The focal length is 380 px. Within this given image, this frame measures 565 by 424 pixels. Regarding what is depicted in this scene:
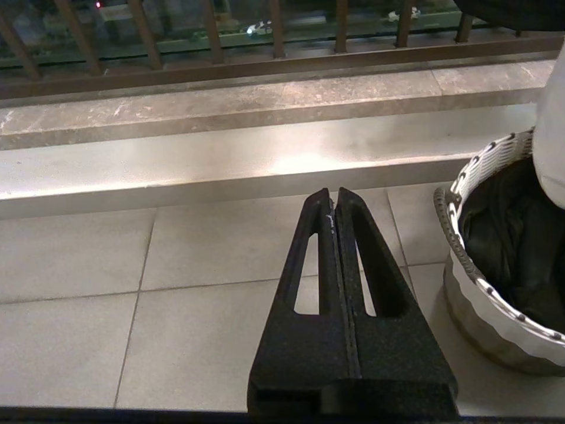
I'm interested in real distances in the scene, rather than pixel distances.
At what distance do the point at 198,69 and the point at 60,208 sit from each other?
0.515m

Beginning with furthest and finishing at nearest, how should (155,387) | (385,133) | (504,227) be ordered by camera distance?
(385,133) → (155,387) → (504,227)

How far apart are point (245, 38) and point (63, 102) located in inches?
15.80

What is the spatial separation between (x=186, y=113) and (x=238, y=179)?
210 millimetres

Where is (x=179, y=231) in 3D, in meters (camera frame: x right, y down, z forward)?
(-0.240, 0.046, 0.921)

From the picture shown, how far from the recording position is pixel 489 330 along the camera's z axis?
51.9 centimetres

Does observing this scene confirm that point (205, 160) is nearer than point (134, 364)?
No

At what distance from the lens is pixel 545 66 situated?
2.518ft

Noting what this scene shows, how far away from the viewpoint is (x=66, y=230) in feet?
3.162

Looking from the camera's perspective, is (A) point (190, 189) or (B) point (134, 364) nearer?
(B) point (134, 364)

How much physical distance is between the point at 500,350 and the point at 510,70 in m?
0.559

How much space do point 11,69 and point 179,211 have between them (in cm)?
44.8

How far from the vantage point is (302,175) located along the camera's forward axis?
914 mm

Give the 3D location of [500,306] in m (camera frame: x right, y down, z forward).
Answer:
(0.253, 0.110, 0.432)

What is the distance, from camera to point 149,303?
31.62 inches

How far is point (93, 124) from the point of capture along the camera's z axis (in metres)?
0.772

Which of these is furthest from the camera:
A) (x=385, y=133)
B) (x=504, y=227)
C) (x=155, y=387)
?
(x=385, y=133)

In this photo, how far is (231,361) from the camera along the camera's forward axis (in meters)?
0.704

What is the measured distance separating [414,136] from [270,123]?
332 millimetres

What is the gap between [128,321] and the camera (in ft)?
2.567

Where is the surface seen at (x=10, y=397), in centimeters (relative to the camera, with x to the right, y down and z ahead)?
(-48.8, 33.3, 70.5)

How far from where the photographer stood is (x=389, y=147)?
879mm

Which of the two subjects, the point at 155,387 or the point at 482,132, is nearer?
the point at 155,387
